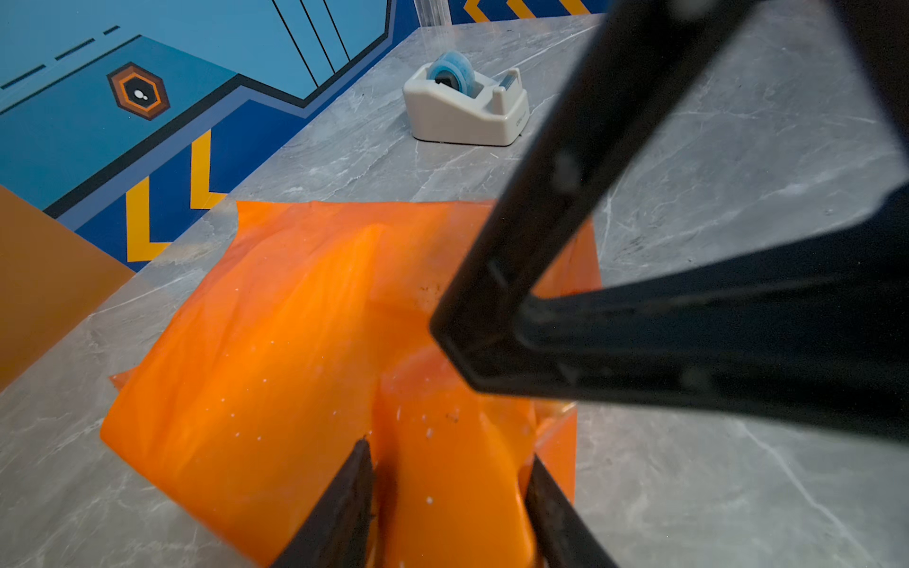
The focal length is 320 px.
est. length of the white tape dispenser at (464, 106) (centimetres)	12.0
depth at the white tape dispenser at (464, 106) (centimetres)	29.0
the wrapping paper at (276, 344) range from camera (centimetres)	12.4
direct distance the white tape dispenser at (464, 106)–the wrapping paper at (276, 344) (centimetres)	25.2
